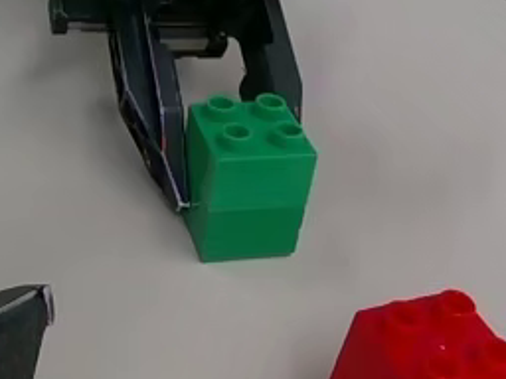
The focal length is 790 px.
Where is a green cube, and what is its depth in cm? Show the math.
Position in the image: (250, 151)
Edge pixels: (251, 103), (251, 257)
Size in pixels = 257 − 103 = 154 px
Physical size ≈ 4.7 cm
Distance from the camera = focal length × physical size / size in pixels = 790 × 4.7 / 154 = 24.1 cm
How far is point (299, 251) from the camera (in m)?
0.25
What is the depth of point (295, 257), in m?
0.25
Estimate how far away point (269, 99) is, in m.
0.24
